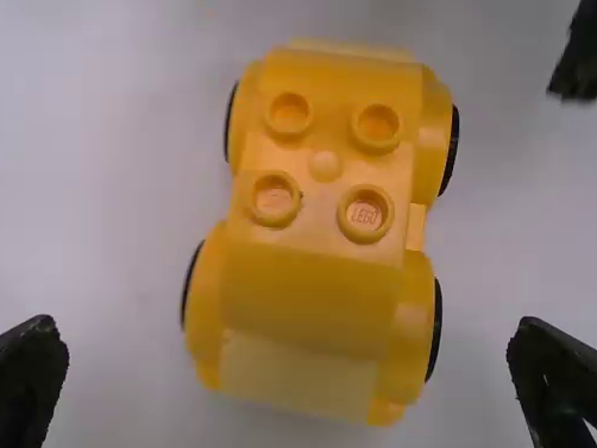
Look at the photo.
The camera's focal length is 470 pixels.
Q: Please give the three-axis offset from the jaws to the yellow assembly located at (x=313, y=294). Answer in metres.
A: 0.005 right, 0.019 up, 0.007 back
